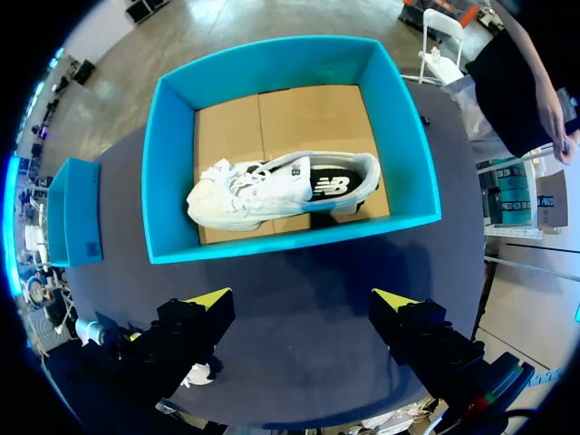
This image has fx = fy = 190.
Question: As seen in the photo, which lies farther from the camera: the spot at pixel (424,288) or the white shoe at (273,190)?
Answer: spot at pixel (424,288)

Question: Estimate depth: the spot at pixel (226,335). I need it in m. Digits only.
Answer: 0.33

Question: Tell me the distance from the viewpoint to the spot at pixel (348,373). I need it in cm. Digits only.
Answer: 33

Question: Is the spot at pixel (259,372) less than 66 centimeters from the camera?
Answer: yes

